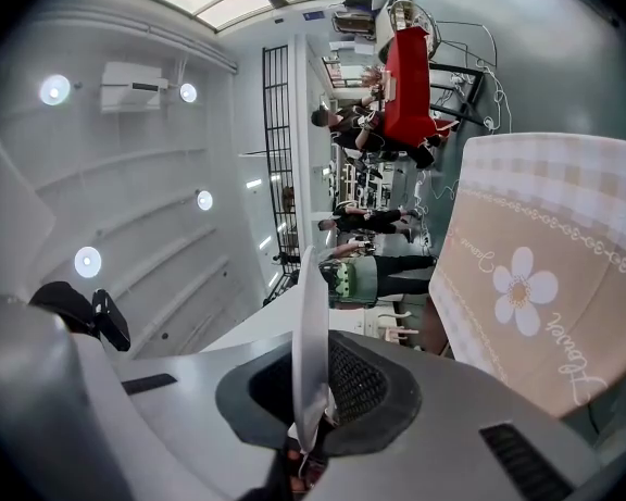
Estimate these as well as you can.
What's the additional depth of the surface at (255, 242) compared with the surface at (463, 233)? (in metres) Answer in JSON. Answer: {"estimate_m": 6.47}
